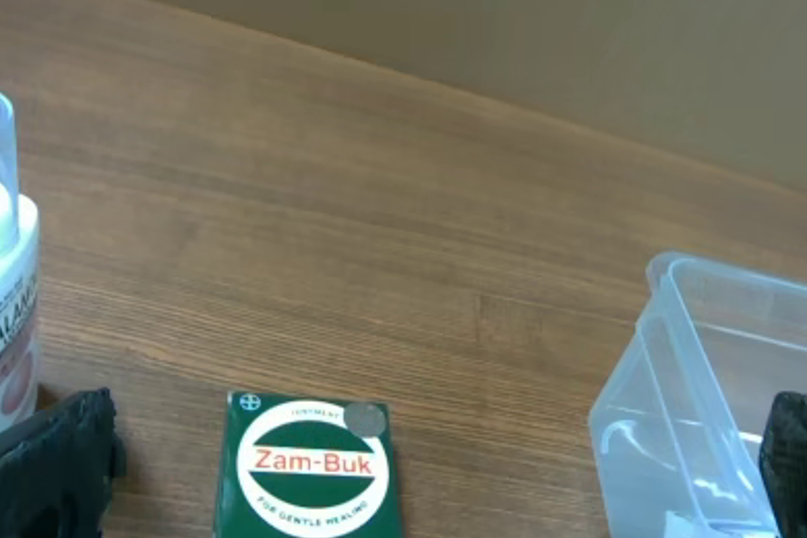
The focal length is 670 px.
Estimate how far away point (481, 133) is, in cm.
56.5
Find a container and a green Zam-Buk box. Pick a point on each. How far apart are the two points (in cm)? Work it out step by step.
Container: at (743, 338), depth ≈ 31.7 cm
Green Zam-Buk box: at (307, 483), depth ≈ 23.6 cm
Offset in the image plane ≈ 19.3 cm
Depth offset = 31.7 − 23.6 = 8.1 cm
Total distance = √(offset in the image plane² + depth offset²) = √(19.3² + 8.1²) = 20.9 cm
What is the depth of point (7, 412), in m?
0.20
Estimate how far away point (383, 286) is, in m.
0.37
